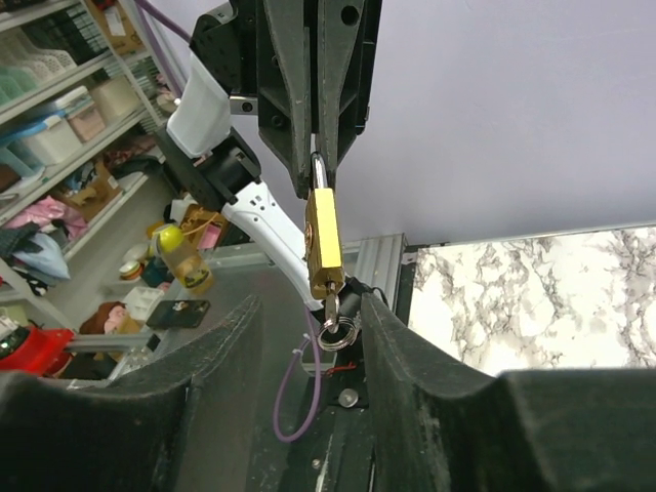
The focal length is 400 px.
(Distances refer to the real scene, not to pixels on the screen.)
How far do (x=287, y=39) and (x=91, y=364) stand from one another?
99.0cm

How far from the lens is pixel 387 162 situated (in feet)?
2.447

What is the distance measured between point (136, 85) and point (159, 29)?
1.938 meters

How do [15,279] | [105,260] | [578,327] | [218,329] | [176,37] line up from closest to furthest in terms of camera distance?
[218,329]
[578,327]
[176,37]
[15,279]
[105,260]

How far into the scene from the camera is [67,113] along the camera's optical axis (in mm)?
2009

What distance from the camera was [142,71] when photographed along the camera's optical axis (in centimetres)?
231.1

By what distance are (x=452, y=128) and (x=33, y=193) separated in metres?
1.908

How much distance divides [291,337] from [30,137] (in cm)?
187.1

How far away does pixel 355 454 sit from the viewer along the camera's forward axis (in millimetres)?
543

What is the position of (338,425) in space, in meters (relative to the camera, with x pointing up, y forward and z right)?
(-0.257, 0.580, 0.012)

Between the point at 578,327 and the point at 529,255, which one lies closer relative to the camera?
the point at 578,327

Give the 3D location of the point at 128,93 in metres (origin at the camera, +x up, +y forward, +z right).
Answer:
(0.927, 2.394, -1.214)

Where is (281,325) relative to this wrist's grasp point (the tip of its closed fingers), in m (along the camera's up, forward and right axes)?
(-0.129, 0.627, -0.089)

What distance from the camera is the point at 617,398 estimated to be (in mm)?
32

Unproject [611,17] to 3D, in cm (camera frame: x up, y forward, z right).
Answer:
(30.5, 52.8, 37.2)

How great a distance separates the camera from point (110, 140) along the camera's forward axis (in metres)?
2.217

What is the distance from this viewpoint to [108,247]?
2.437m

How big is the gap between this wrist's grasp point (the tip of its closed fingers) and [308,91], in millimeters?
89

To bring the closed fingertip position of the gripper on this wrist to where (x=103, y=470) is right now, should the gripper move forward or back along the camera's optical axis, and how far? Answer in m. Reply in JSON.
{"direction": "back", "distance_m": 0.103}

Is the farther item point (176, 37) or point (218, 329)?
point (176, 37)

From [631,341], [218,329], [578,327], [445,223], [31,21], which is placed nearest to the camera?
[218,329]

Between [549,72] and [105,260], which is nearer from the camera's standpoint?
[549,72]

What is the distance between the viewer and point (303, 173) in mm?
164

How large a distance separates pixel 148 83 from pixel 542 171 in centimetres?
235.8

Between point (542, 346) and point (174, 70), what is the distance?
2.411 feet

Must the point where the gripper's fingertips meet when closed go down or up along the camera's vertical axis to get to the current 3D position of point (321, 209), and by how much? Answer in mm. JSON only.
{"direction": "up", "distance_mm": 33}

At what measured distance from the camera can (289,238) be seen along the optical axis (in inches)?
21.74
